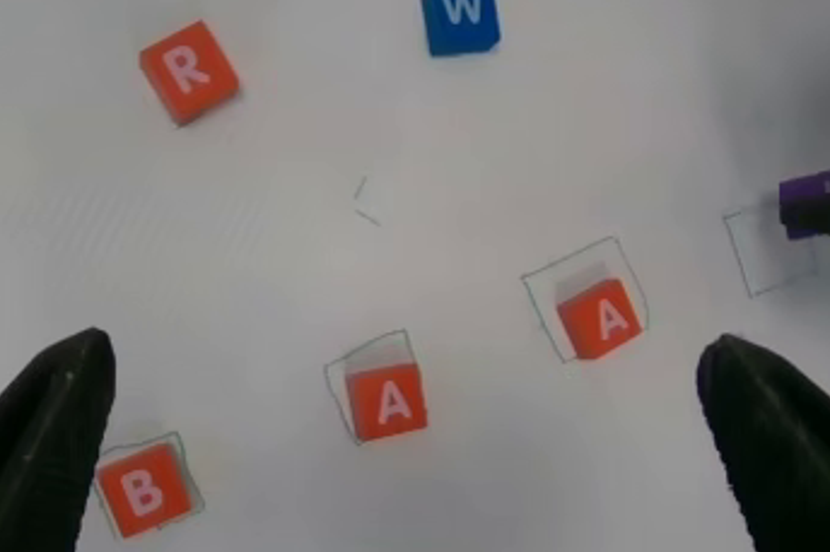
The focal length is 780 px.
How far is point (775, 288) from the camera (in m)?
0.416
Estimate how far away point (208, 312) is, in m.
0.334
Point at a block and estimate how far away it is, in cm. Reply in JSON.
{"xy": [186, 63], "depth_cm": 31.3}
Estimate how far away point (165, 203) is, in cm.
32.8
